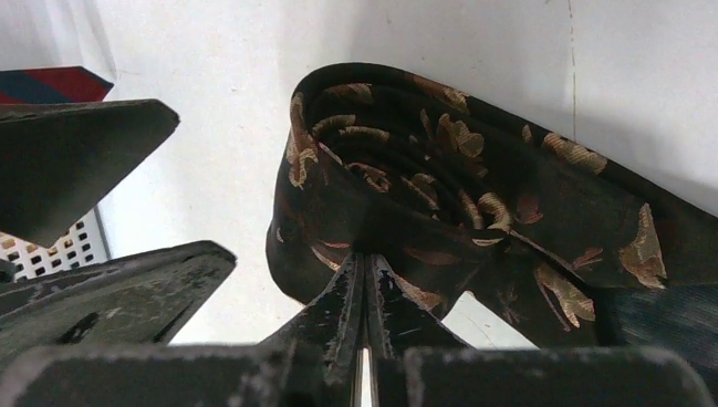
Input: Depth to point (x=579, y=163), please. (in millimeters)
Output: It's about 147 mm away.
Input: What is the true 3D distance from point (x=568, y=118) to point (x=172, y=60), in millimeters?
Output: Close to 223 mm.
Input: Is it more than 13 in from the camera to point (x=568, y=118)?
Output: No
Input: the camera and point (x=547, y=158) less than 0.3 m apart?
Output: Yes
